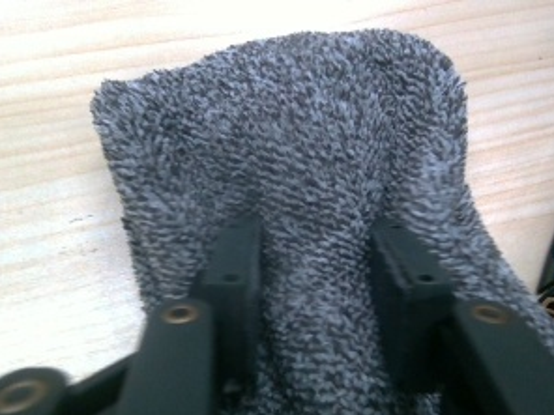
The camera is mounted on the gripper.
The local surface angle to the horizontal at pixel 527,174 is 0°.
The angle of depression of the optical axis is 66°.
